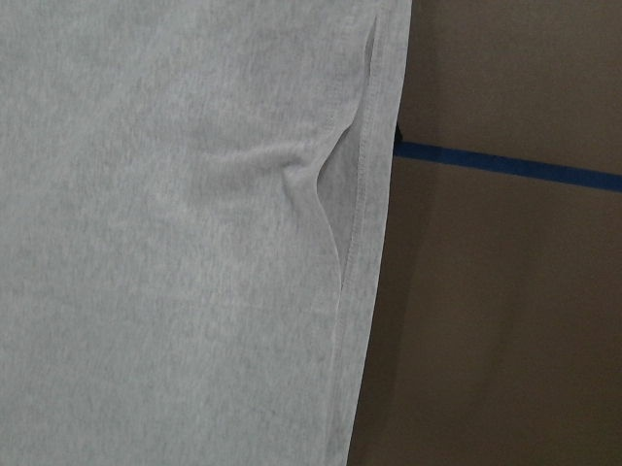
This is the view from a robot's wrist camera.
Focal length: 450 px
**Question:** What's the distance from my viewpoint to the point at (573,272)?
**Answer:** 271 mm

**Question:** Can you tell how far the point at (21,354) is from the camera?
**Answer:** 325 mm

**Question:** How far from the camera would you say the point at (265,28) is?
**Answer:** 298 mm

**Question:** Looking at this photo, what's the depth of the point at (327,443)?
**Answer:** 286 mm

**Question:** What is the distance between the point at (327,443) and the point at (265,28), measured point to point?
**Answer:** 273 mm

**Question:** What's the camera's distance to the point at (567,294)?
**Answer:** 271 mm

